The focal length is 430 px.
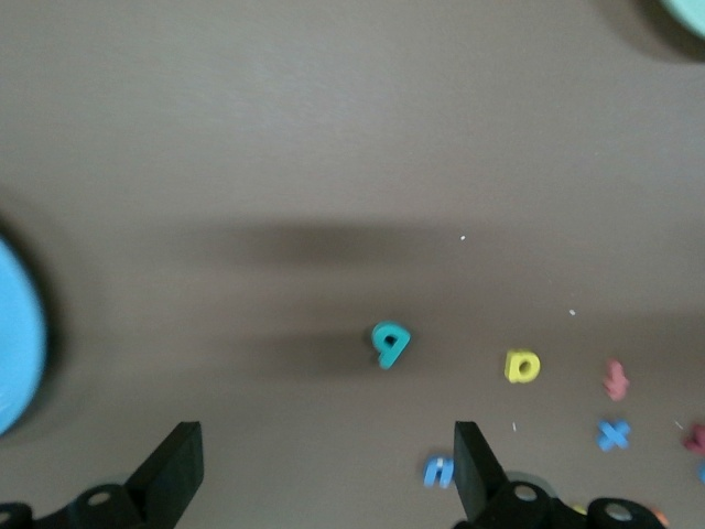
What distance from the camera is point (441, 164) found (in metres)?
0.29

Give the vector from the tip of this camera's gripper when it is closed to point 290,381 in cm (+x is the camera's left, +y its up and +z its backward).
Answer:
(3.9, -2.3, -15.7)

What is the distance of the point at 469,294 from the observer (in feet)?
1.05

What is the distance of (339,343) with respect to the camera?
1.046 feet

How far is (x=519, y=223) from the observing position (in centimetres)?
31.2

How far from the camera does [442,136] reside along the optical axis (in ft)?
0.95

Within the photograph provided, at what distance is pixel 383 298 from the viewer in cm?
31.4

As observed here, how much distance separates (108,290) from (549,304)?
1.057 ft

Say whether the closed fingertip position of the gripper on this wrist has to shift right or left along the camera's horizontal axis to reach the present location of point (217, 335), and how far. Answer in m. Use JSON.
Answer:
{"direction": "left", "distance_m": 0.089}

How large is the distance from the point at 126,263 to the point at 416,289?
203mm

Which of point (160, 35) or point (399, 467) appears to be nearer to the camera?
point (160, 35)

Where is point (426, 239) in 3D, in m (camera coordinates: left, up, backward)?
(-0.051, 0.021, -0.307)

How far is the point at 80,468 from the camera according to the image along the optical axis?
1.044 feet

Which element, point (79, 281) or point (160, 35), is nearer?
point (160, 35)

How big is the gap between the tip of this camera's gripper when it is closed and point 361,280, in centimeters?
15.5

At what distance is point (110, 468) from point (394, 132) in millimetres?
325

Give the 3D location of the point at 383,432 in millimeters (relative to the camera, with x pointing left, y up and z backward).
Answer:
(-22, -131, -341)

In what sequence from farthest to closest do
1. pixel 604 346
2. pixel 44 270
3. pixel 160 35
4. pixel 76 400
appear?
1. pixel 604 346
2. pixel 76 400
3. pixel 44 270
4. pixel 160 35

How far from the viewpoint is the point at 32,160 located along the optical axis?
265 millimetres

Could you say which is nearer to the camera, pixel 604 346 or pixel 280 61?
pixel 280 61

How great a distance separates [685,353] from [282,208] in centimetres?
35.3

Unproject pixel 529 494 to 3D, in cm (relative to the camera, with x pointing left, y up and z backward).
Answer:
(-4.2, -5.4, -10.2)

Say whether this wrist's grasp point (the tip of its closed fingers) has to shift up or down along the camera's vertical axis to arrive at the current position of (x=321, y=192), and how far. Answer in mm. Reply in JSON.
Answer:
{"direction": "up", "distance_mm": 114}

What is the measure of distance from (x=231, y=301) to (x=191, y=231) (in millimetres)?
55

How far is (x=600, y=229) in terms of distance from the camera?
12.61 inches

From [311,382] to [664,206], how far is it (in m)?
0.30

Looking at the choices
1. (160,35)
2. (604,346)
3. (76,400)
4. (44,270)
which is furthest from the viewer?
(604,346)
